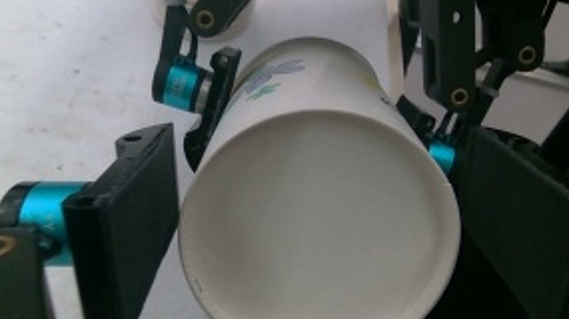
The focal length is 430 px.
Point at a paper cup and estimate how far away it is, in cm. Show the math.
Pixel: (318, 232)
Opposite edges: (192, 289), (415, 137)
Span in the image = sqrt((415 - 192)^2 + (289 - 137)^2) = 270 px
Physical span ≈ 4.8 cm
Depth = focal length * physical span / span in the image = 430 * 4.8 / 270 = 7.6 cm
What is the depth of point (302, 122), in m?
0.07
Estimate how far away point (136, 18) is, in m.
0.30
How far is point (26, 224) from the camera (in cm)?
7.4
